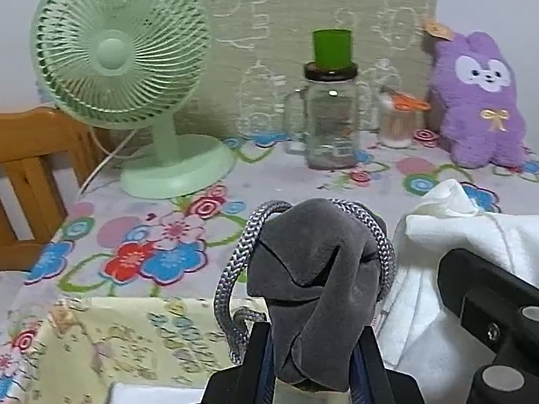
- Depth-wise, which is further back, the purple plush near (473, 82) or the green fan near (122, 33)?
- The purple plush
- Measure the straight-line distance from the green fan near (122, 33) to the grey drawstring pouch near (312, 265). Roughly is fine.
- About 40 centimeters
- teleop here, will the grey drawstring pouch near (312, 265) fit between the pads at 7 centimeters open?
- Yep
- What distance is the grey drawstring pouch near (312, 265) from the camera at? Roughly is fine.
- About 10 centimeters
